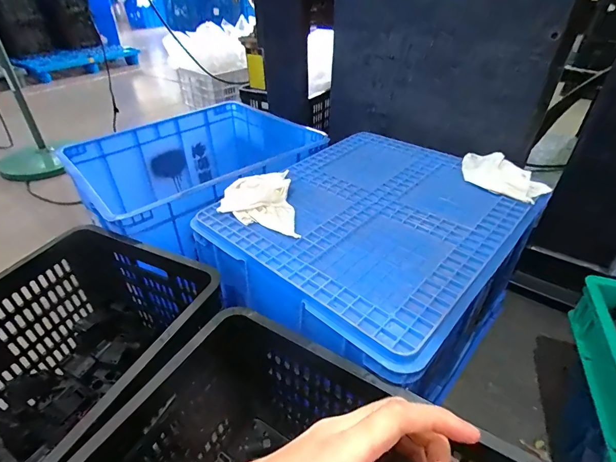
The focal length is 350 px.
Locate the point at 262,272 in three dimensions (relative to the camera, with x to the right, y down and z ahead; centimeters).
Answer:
(-7.1, 6.4, 54.6)

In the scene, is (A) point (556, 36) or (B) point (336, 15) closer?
(A) point (556, 36)

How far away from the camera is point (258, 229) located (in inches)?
23.82

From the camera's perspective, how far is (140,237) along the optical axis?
0.668 metres

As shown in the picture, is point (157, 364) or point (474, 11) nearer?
point (157, 364)

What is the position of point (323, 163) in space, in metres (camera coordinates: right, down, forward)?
(0.032, -0.151, 0.796)

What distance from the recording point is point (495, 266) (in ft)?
1.825

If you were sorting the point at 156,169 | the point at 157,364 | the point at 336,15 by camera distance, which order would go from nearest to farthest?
1. the point at 157,364
2. the point at 336,15
3. the point at 156,169

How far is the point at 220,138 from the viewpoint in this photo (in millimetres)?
1147

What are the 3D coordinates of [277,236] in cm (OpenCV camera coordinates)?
(-5.2, 1.0, 59.2)

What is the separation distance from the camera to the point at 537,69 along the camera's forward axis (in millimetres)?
686

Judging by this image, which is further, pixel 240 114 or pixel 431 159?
pixel 240 114

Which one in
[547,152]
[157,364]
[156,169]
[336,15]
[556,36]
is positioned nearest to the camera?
[157,364]

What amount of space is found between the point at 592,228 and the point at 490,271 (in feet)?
1.024

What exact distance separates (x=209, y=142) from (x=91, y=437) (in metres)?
0.932

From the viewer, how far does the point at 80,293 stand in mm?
680

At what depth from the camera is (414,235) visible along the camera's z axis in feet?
1.972

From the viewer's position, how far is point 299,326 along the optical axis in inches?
20.61

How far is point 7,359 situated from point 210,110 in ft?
2.701

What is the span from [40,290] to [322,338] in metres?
0.512

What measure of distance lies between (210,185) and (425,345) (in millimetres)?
512

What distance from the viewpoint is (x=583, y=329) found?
1.843ft

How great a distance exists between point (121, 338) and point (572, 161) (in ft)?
3.243
